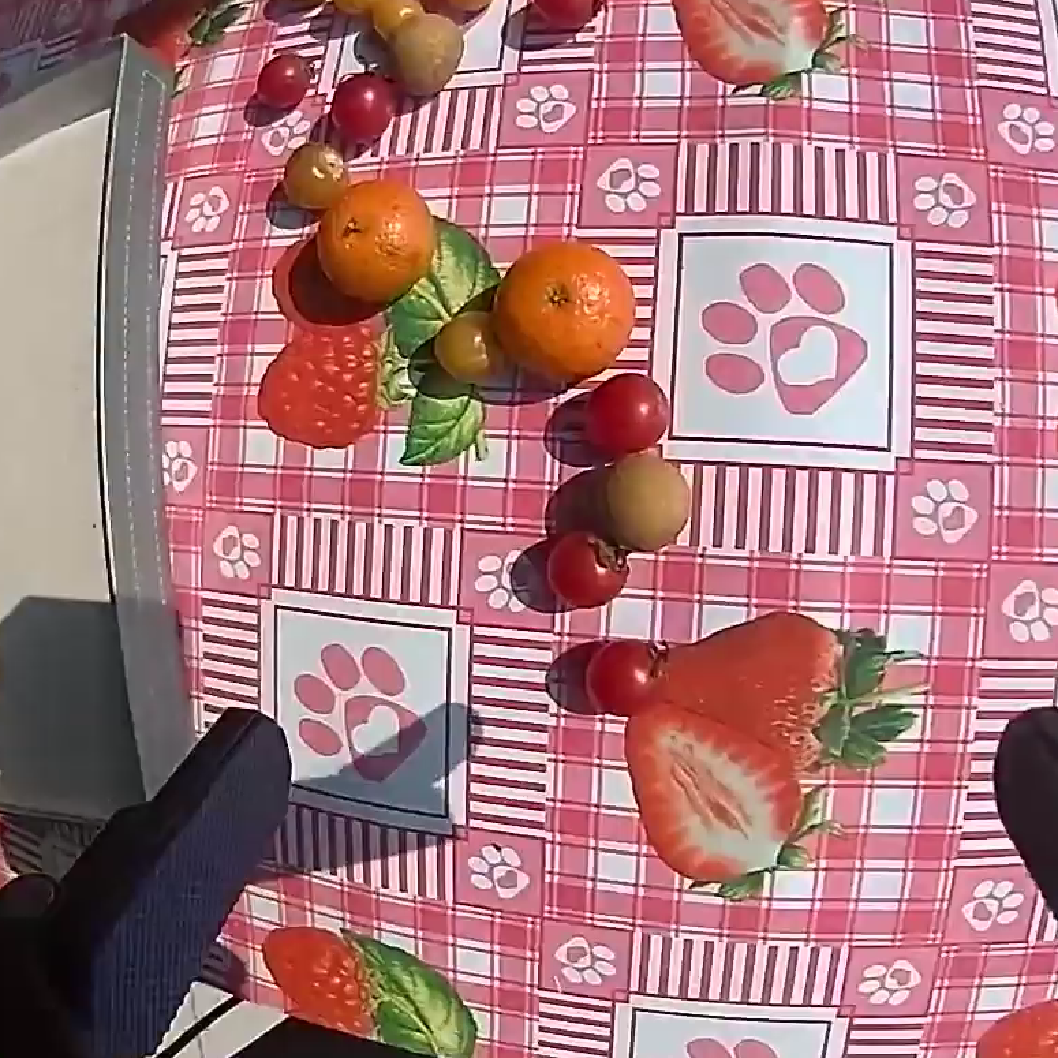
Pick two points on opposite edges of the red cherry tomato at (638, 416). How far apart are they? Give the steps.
Real size ~ 2.3 cm
Edge pixels: (586, 416), (669, 416)
Size in pixels = 669 - 586 = 83 px
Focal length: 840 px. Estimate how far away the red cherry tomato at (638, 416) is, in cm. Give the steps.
Distance = focal length * real size / size in pixels = 840 * 2.3 / 83 = 23.3 cm
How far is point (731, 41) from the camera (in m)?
0.25
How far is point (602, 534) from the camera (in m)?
0.23
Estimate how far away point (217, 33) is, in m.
0.28
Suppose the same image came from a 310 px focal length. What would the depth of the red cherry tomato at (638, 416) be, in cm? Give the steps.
Distance = focal length * real size / size in pixels = 310 * 2.3 / 83 = 8.6 cm
